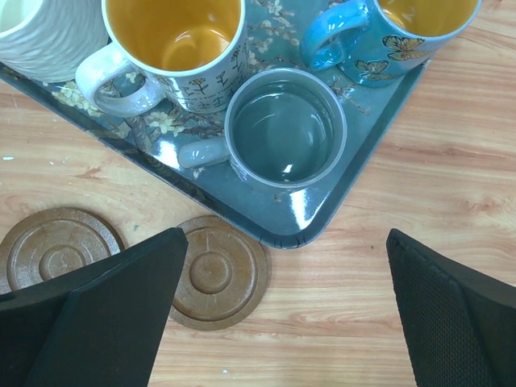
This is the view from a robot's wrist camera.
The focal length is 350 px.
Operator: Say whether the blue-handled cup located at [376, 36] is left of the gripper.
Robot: No.
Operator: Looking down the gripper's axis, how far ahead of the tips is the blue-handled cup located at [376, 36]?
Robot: 168 mm.
